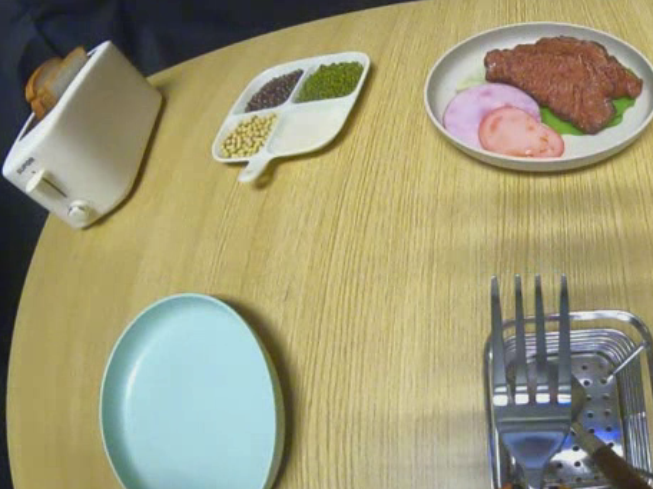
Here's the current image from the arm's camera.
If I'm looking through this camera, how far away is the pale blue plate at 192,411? 0.358 m.
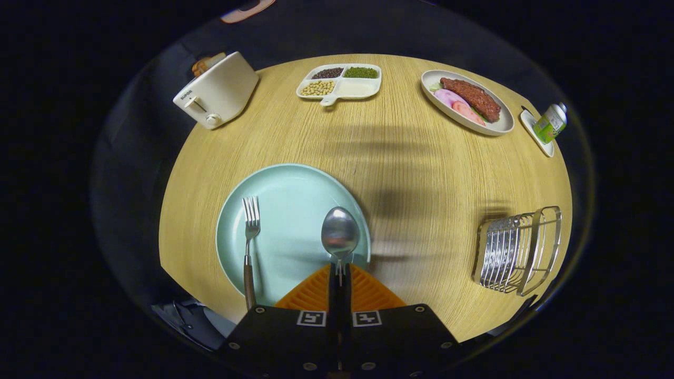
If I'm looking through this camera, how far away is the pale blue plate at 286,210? 0.214 m.
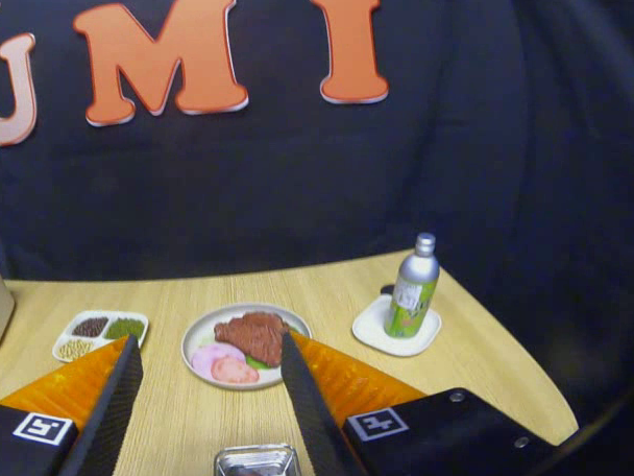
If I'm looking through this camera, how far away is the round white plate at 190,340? 0.511 m.
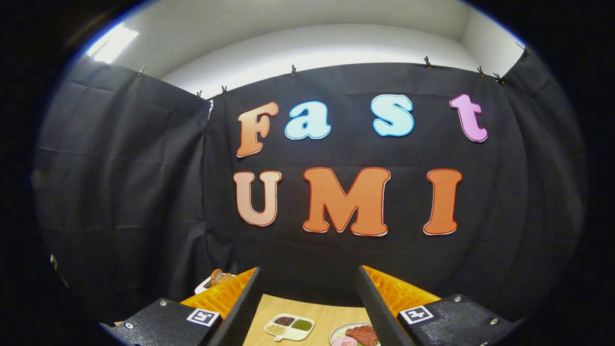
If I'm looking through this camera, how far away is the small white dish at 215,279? 0.555 m.
